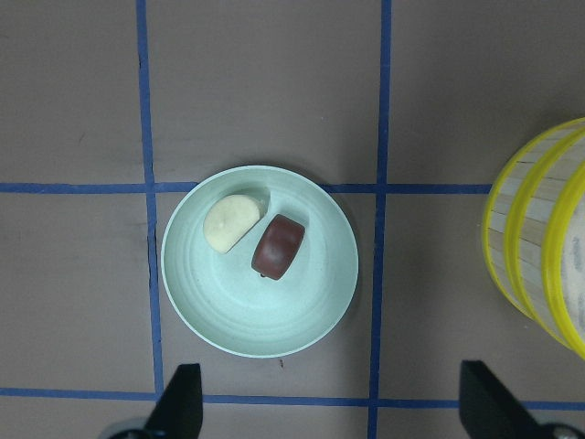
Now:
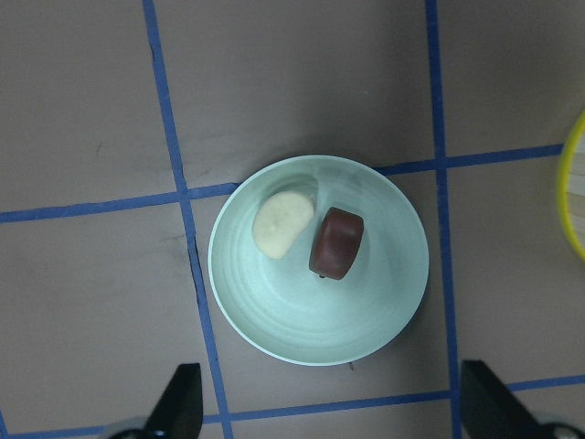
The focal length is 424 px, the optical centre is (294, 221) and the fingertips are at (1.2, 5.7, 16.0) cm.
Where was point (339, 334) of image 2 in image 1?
[272, 331]
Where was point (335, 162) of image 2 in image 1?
[285, 175]
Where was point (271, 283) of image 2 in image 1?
[217, 277]
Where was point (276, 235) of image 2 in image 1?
[223, 232]
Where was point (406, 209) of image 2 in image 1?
[343, 224]
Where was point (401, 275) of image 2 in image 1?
[334, 284]
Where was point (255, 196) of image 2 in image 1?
[213, 196]
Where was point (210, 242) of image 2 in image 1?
[166, 232]
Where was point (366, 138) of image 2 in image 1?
[318, 158]
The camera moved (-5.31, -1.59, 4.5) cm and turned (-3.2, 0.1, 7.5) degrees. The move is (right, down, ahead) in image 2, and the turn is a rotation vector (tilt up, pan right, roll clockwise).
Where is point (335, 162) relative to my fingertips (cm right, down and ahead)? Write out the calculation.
In image 1: (285, 175)
Lens distortion: small
Corrected for the turn = (285, 175) rotated by (3.2, -0.1, -7.5) degrees = (277, 153)
Parallax in x = 277 − 335 = -58 px
Pixels from centre = 277 − 294 = -17 px
Depth = (focal length × move right − pixels from centre × move ahead) / parallax = (424 × (-5.31) − (-17) × 4.5) / (-58) = (-2251.44 − (-76.5)) / (-58) = -2174.94 / (-58) = 37.5 cm
Right of the camera = (x − centre x) × depth / focal length = (335 − 294) × 37.5 / 424 = 3.6 cm
Down from the camera = (y − centre y) × depth / focal length = (162 − 221) × 37.5 / 424 = -5.2 cm
From the fingertips = (right, down, depth) − fingertips = (3.6, -5.2, 37.5) − (1.2, 5.7, 16.0) = (2.4, -10.9, 21.5) cm
Is that point where the fingertips would close? no
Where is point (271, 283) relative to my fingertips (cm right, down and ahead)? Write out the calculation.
In image 1: (217, 277)
Lens distortion: small
Corrected for the turn = (217, 277) rotated by (3.2, -0.1, -7.5) degrees = (223, 263)
Parallax in x = 223 − 271 = -48 px
Pixels from centre = 223 − 294 = -71 px
Depth = (focal length × move right − pixels from centre × move ahead) / parallax = (424 × (-5.31) − (-71) × 4.5) / (-48) = (-2251.44 − (-319.5)) / (-48) = -1931.94 / (-48) = 40.2 cm
Right of the camera = (x − centre x) × depth / focal length = (271 − 294) × 40.2 / 424 = -2.2 cm
Down from the camera = (y − centre y) × depth / focal length = (283 − 221) × 40.2 / 424 = 5.9 cm
From the fingertips = (right, down, depth) − fingertips = (-2.2, 5.9, 40.2) − (1.2, 5.7, 16.0) = (-3.4, 0.2, 24.2) cm
Is that point where the fingertips would close? no
